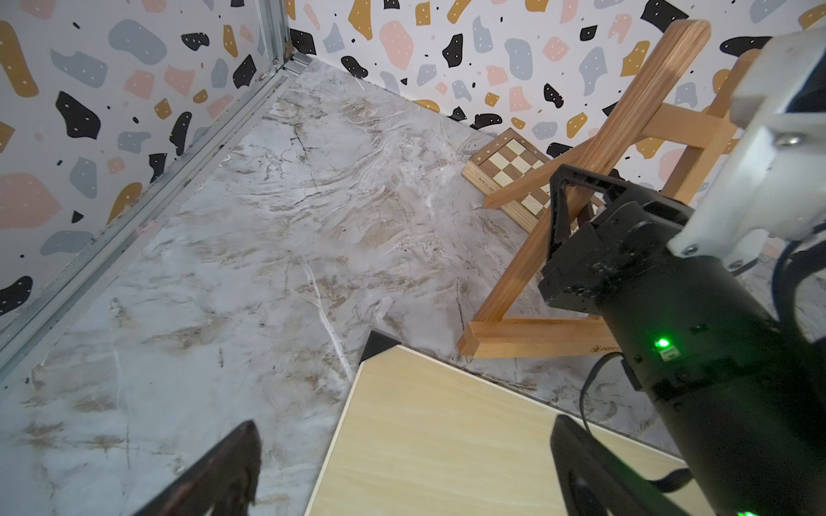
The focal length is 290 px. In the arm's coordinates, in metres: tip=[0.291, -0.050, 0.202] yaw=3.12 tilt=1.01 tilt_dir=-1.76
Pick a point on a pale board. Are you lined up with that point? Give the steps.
Pale board: pixel (440, 445)
Where the gripper would land if it went straight down: (355, 441)
Gap right in the image ≈ 0.078 m
Gap up in the image ≈ -0.003 m
Image right, in the arm's axes = (cos(yaw), sin(yaw)) = (cos(3.12), sin(3.12)) = (-1.000, 0.022)
Image up, in the arm's axes = (-sin(yaw), cos(yaw)) = (-0.022, -1.000)
Move = gap right × image right + gap up × image up = 0.078 × (-1.000, 0.022) + (-0.003) × (-0.022, -1.000) = (-0.078, 0.005) m
New position = tip + move = (0.291, -0.050) + (-0.078, 0.005) = (0.213, -0.045) m
Length of the move = √((-0.078)² + 0.005²) = 0.078 m
Lined up (within 0.02 m)? 0.078 ≥ 0.02, so no
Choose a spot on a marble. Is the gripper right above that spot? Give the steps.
Marble: pixel (337, 235)
Where the gripper would land if it went straight down: (355, 441)
Gap right in the image ≈ -0.039 m
Gap up in the image ≈ 0.198 m
Image right, in the arm's axes = (cos(yaw), sin(yaw)) = (cos(3.12), sin(3.12)) = (-1.000, 0.022)
Image up, in the arm's axes = (-sin(yaw), cos(yaw)) = (-0.022, -1.000)
Move = gap right × image right + gap up × image up = -0.039 × (-1.000, 0.022) + 0.198 × (-0.022, -1.000) = (0.035, -0.199) m
New position = tip + move = (0.291, -0.050) + (0.035, -0.199) = (0.326, -0.249) m
Length of the move = √(0.035² + (-0.199)²) = 0.202 m
Lined up (within 0.02 m)? 0.202 ≥ 0.02, so no
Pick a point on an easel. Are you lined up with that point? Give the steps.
Easel: pixel (641, 119)
Where the gripper would land if it went straight down: (355, 441)
Gap right in the image ≈ 0.141 m
Gap up in the image ≈ 0.158 m
Image right, in the arm's axes = (cos(yaw), sin(yaw)) = (cos(3.12), sin(3.12)) = (-1.000, 0.022)
Image up, in the arm's axes = (-sin(yaw), cos(yaw)) = (-0.022, -1.000)
Move = gap right × image right + gap up × image up = 0.141 × (-1.000, 0.022) + 0.158 × (-0.022, -1.000) = (-0.144, -0.155) m
New position = tip + move = (0.291, -0.050) + (-0.144, -0.155) = (0.147, -0.205) m
Length of the move = √((-0.144)² + (-0.155)²) = 0.212 m
Lined up (within 0.02 m)? 0.212 ≥ 0.02, so no
